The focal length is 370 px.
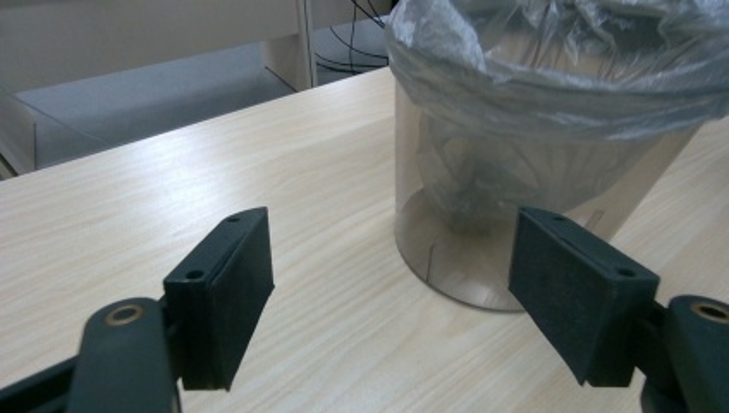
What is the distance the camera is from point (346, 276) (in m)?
0.269

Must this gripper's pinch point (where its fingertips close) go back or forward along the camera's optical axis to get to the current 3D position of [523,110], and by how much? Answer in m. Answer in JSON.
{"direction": "forward", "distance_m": 0.036}

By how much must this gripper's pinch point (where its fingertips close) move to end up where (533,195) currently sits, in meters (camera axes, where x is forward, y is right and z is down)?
(0.059, 0.069, -0.013)

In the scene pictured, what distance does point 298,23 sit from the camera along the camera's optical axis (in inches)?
63.64

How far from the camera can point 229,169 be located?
1.193 feet

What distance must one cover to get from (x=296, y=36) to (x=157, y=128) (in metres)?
0.750

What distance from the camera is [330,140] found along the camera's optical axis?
403 mm

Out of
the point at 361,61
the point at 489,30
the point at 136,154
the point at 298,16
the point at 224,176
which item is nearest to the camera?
the point at 489,30

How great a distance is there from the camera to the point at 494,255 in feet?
0.684

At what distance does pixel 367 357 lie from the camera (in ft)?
0.738

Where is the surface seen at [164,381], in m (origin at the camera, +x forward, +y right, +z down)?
(0.050, -0.027, 0.023)

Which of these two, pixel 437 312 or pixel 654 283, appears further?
pixel 437 312

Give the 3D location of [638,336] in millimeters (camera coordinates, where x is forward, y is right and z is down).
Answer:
(67, 50, 23)

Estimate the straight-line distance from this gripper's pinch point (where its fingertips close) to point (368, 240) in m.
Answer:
0.182

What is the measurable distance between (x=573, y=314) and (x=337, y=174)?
29.3 cm

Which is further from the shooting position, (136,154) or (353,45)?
(353,45)

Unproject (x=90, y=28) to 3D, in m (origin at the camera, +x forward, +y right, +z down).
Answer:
(1.225, -0.907, -0.592)

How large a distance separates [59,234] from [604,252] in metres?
0.371

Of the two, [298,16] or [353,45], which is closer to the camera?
[298,16]

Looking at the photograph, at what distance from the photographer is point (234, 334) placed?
0.077 meters

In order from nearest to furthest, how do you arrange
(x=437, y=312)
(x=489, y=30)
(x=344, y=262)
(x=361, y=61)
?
1. (x=489, y=30)
2. (x=437, y=312)
3. (x=344, y=262)
4. (x=361, y=61)

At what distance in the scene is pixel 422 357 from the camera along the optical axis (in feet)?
0.738

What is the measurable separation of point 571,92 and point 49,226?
15.08 inches

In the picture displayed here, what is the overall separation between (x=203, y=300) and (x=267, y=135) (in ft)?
1.200

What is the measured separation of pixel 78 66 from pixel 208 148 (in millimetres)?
1275

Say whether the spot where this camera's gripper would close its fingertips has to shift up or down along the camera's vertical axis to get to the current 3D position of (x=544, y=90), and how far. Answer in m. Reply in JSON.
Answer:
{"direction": "up", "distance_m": 0.052}

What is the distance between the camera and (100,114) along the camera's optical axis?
5.734ft
